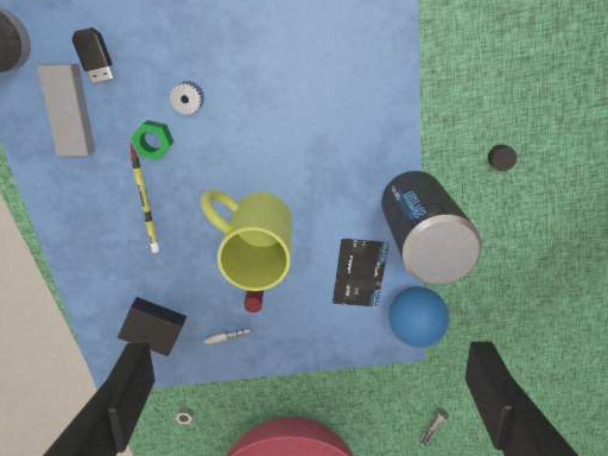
- I'd like the distance from the camera to the ball at (418, 317). Roughly is fine. Tell me briefly.
- Close to 47 cm.
- For my depth test, please say which of the card at (360, 272) and the can at (430, 229) is the farther object. Answer in a sentence.
- The card is farther.
- Which of the surface at (127, 454) or the surface at (529, 122) is the shorter distance from the camera? Answer in a sentence.
- Pretty sure it's the surface at (529, 122).
- What's the depth of the mug at (252, 249) in this frame? Roughly is fine. Answer in a sentence.
- It's roughly 49 cm from the lens.
- What's the z-distance of the nut at (145, 146) from the camera? Roughly is fine. Tell me briefly.
- Approximately 45 cm.
